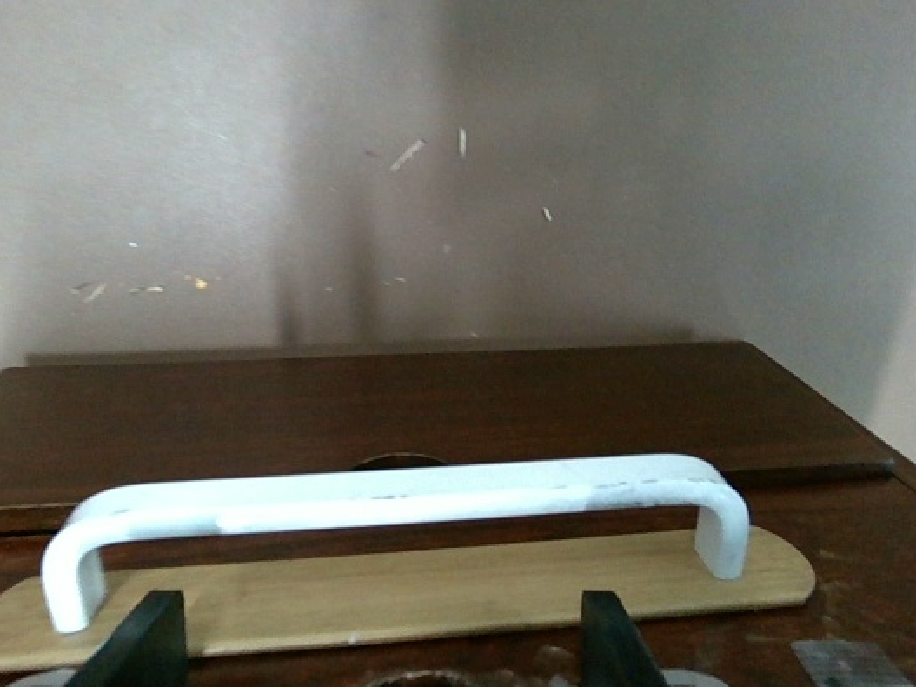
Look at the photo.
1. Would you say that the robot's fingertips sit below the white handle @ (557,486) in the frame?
yes
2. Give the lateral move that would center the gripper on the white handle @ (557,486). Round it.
right 4 centimetres
